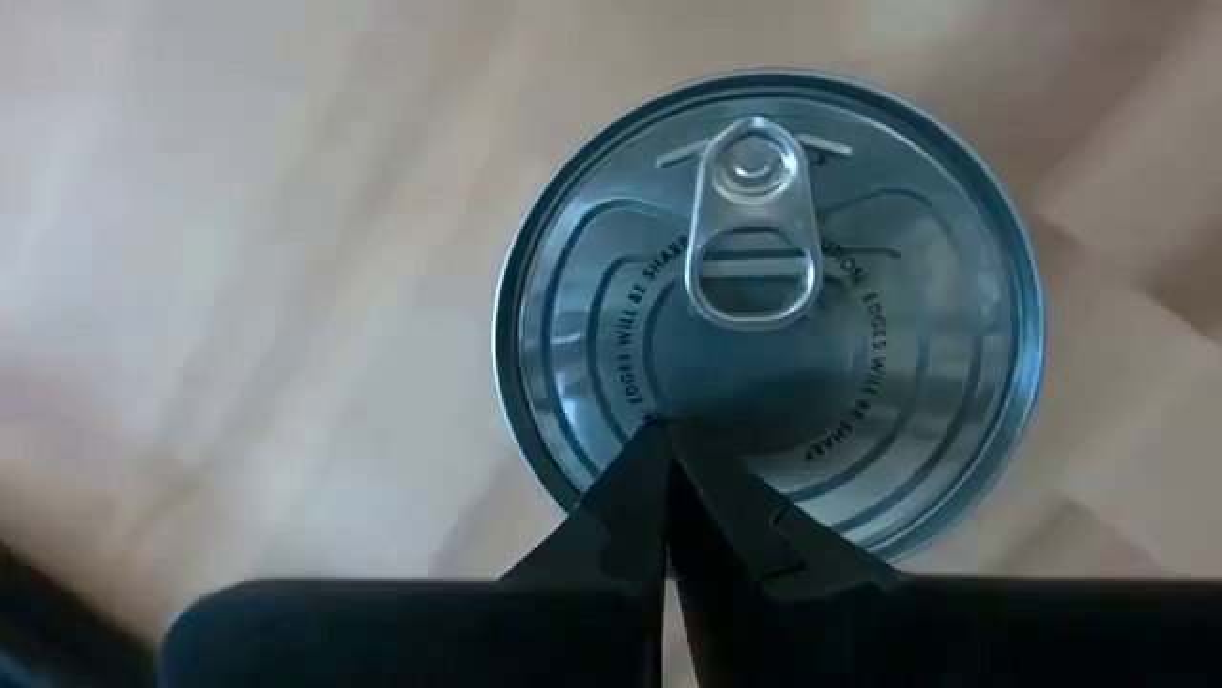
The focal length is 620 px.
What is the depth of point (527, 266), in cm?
11.6
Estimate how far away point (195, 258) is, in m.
0.13
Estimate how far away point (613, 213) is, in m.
0.11
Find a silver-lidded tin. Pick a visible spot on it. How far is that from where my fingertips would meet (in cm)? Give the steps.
Where the fingertips would meet: at (672, 458), depth: about 11.0 cm
Silver-lidded tin: at (770, 278), depth: about 11.2 cm
Forward = object depth - fingertip depth = 11.2 - 11.0 = 0.2 cm
Right of the fingertips: about 1.8 cm
Down from the fingertips: about -3.2 cm
Distance = sqrt(forward^2 + right^2 + down^2) = sqrt(0.2^2 + 1.8^2 + (-3.2)^2) = 3.7 cm
